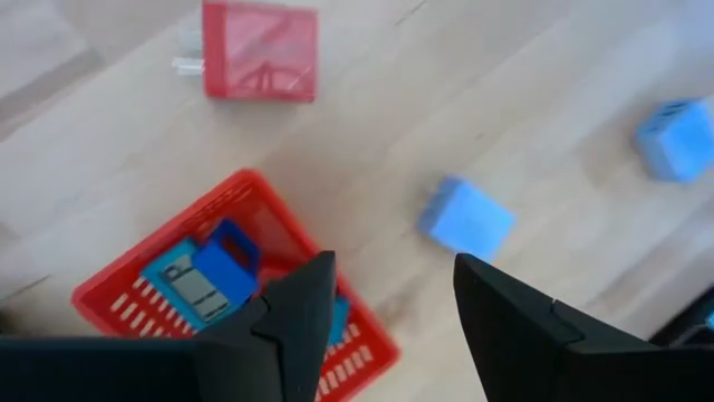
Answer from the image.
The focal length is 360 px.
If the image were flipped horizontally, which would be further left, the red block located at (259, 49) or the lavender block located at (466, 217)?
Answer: the lavender block
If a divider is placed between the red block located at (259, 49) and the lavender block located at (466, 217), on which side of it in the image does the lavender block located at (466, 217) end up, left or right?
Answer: right
